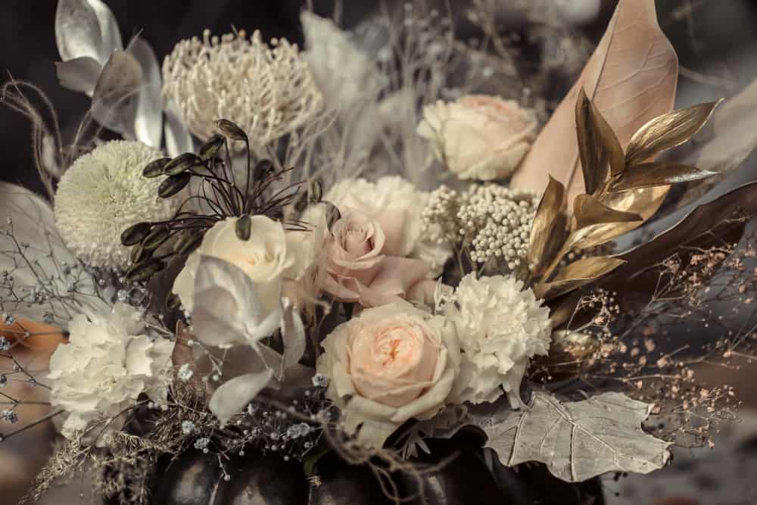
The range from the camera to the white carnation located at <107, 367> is 59 cm.
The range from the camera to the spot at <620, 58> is 64 cm.
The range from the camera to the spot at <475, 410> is 61 cm.
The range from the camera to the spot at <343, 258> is 60 cm.
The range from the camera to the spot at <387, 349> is 58 cm.
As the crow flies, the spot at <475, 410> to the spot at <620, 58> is 22 cm.
